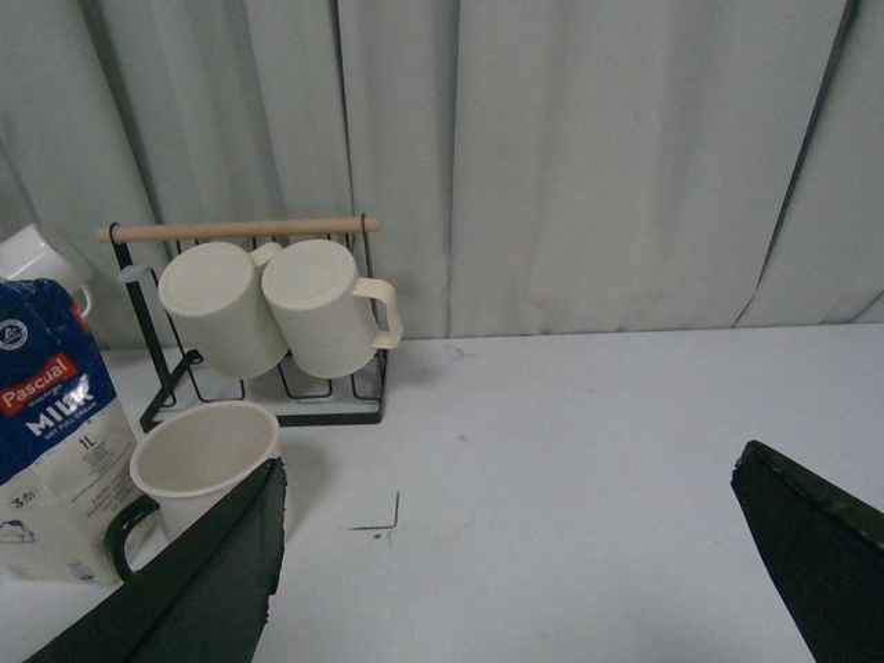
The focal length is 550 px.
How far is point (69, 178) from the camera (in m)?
0.503
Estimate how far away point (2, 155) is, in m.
0.494
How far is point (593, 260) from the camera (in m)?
0.576
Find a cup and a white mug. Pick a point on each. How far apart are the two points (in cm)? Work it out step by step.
Cup: pixel (318, 293), depth ≈ 41.4 cm
White mug: pixel (203, 449), depth ≈ 41.0 cm
Difference in the image plane ≈ 14.5 cm
Depth difference = 41.4 - 41.0 = 0.4 cm
Total distance = sqrt(difference in the image plane^2 + depth difference^2) = sqrt(14.5^2 + 0.4^2) = 14.5 cm
